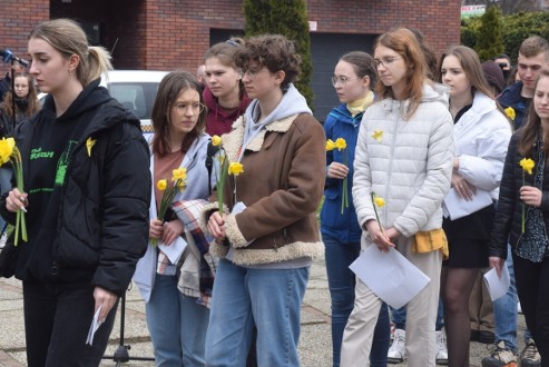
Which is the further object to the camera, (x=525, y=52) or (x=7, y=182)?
(x=7, y=182)

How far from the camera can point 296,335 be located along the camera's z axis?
516 centimetres

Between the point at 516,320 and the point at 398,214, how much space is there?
2.06m

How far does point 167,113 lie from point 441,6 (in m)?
25.1

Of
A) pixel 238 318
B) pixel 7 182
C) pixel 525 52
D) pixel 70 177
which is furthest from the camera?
pixel 7 182

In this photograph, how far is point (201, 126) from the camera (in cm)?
564

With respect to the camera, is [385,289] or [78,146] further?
[385,289]

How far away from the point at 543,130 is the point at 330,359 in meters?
2.13

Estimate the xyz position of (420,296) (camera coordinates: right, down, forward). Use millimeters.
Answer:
(779, 603, 6020)

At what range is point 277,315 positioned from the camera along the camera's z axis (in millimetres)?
5044

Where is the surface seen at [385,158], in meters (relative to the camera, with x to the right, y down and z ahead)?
(0.59, -0.13, 5.98)

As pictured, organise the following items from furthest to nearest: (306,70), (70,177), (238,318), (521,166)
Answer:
(306,70)
(521,166)
(238,318)
(70,177)

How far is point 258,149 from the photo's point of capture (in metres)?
5.17

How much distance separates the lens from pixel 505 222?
20.8ft

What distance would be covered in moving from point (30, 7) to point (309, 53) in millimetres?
6033

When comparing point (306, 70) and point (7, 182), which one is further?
point (306, 70)

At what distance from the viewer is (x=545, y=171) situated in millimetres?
6310

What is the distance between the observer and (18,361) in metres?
7.04

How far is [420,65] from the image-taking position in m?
5.99

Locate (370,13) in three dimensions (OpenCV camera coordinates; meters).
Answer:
(2.44, -4.32, 28.57)

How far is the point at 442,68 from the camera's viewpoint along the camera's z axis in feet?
22.8

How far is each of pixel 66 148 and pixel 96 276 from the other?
534 millimetres

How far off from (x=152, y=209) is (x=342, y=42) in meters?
23.4
